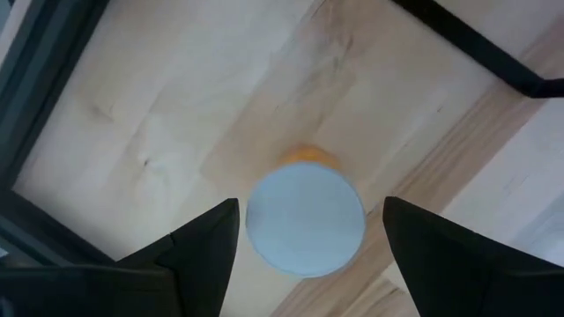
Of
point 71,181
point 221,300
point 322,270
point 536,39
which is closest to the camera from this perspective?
point 221,300

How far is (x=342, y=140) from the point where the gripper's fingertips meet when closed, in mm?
68

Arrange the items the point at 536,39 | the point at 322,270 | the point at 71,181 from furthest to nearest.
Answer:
1. the point at 71,181
2. the point at 536,39
3. the point at 322,270

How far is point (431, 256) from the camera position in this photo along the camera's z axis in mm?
77

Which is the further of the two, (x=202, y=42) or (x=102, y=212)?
(x=102, y=212)

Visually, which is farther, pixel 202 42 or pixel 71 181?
pixel 71 181

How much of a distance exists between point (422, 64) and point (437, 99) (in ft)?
0.070

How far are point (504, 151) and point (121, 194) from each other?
23.4cm

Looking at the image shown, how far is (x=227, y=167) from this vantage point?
6.90 inches

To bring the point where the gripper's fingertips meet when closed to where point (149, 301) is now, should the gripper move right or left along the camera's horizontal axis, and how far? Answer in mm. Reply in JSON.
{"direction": "left", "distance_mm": 34}

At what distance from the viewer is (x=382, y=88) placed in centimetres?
15.8

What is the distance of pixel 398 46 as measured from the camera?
15.3 centimetres

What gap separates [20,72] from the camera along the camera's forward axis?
6.30 inches

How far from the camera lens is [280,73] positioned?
0.161 m

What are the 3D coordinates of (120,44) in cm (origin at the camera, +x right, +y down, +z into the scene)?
(-9.7, -6.9, 16.6)

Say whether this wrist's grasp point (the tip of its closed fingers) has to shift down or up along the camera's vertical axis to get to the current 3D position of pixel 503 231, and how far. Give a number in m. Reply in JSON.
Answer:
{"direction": "down", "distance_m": 0.023}

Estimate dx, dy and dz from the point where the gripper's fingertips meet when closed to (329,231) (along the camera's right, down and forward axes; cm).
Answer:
(0.7, 0.8, 0.0)

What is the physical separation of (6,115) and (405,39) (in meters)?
0.234

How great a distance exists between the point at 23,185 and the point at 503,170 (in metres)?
0.302

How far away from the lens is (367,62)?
156 mm

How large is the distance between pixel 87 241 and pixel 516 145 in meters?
0.275

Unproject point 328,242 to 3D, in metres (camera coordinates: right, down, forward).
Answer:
(0.017, 0.031, 0.111)

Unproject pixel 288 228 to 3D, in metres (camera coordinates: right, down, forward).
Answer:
(0.001, 0.026, 0.111)

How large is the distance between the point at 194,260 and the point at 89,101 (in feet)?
0.520

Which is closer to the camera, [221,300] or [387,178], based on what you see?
[221,300]

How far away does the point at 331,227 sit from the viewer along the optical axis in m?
0.109

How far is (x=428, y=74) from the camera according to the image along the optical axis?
0.507 feet
